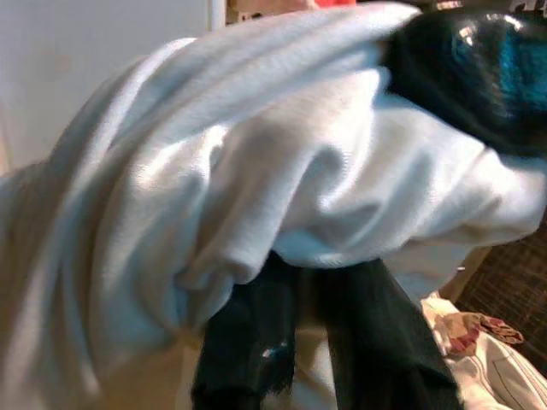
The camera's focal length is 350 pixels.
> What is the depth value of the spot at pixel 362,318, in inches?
Maybe 2.4 in.
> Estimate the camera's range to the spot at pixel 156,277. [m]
0.066 m, roughly.
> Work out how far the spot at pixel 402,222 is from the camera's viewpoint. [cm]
6.2 cm.
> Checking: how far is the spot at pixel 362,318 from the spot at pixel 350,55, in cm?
Approximately 4.9 cm.
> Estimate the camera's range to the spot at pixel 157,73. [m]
About 0.077 m.
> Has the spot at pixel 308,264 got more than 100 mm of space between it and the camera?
no
